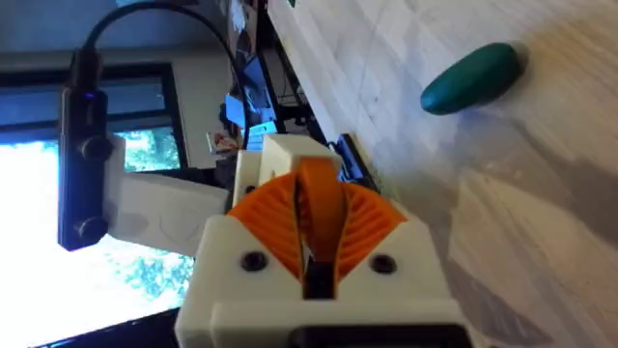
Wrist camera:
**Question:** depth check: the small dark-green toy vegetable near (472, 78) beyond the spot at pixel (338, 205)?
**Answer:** Yes

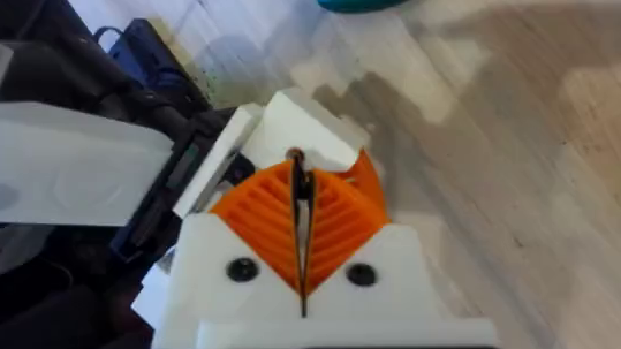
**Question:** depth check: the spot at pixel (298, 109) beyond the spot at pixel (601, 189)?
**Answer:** No

